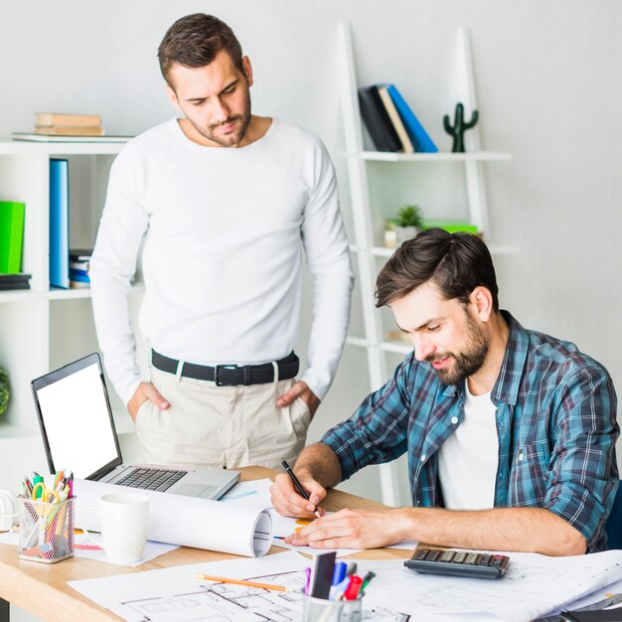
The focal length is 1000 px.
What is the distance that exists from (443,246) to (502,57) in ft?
7.88

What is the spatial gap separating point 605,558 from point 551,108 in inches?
125

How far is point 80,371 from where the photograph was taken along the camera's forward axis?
6.70 feet

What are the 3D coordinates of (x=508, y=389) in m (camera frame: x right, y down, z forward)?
(0.40, 0.16, 2.05)

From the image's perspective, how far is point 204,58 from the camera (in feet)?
7.80

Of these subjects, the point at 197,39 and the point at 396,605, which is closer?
the point at 396,605

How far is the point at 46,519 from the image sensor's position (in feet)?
5.36

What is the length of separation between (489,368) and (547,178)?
101 inches

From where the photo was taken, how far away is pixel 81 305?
10.8 feet

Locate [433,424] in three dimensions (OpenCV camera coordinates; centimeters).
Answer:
(27, 25, 217)

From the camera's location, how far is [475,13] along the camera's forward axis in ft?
13.4

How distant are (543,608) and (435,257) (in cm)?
81

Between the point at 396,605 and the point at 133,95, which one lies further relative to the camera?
the point at 133,95

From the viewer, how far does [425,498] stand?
86.0 inches

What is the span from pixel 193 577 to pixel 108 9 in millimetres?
2183

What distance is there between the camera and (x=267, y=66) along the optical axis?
139 inches

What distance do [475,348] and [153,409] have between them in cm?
95

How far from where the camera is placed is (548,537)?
5.64 ft

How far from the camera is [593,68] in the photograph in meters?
4.61

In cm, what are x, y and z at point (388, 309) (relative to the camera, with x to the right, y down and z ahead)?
(30, -1, 395)

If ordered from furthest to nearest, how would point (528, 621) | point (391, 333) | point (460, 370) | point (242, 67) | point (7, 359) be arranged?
point (391, 333), point (7, 359), point (242, 67), point (460, 370), point (528, 621)

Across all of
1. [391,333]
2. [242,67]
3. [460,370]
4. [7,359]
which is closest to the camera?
[460,370]

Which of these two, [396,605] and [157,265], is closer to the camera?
[396,605]
